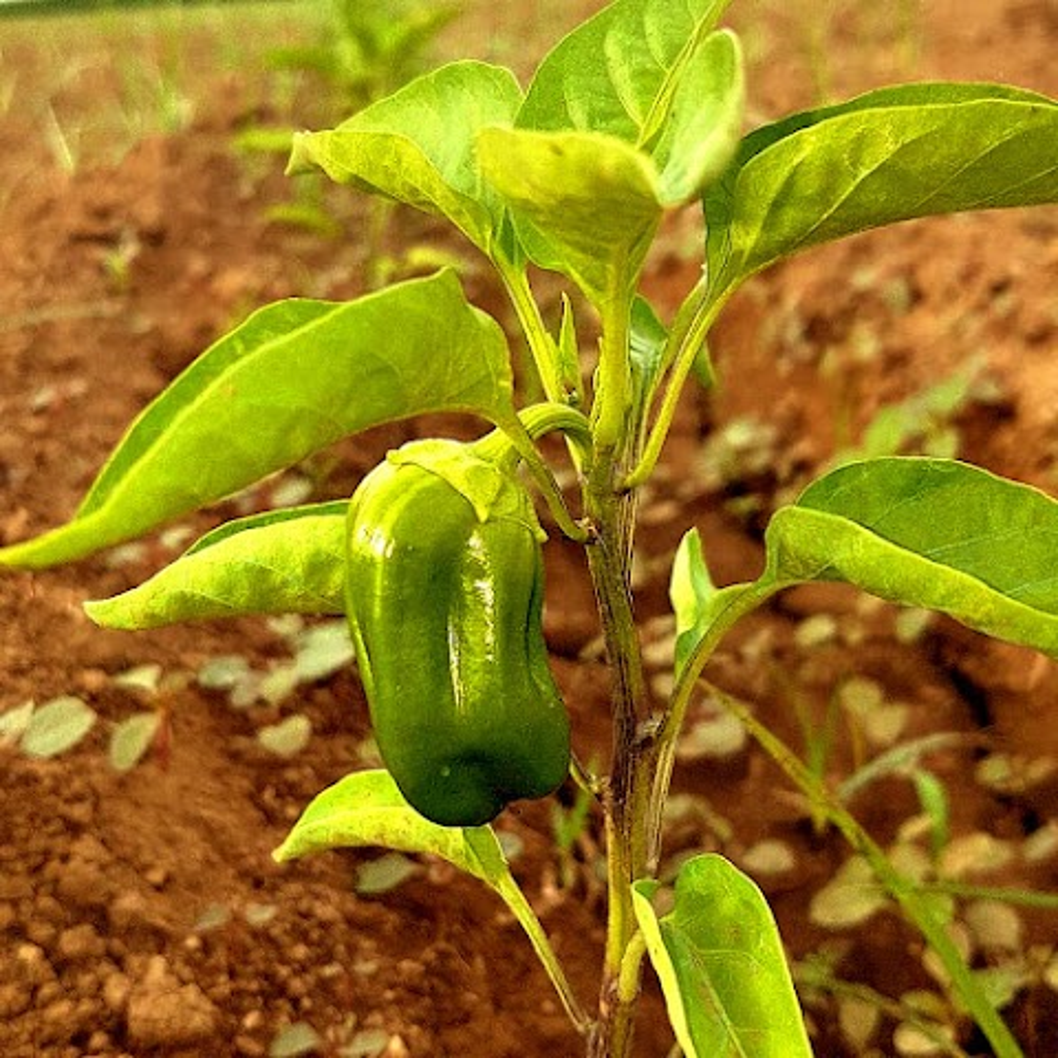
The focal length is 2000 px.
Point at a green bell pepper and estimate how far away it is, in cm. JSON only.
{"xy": [452, 633], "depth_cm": 41.0}
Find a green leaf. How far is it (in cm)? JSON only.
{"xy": [415, 834], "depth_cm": 49.4}
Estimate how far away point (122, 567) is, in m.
0.685
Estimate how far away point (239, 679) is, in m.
0.641
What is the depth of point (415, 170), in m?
0.398
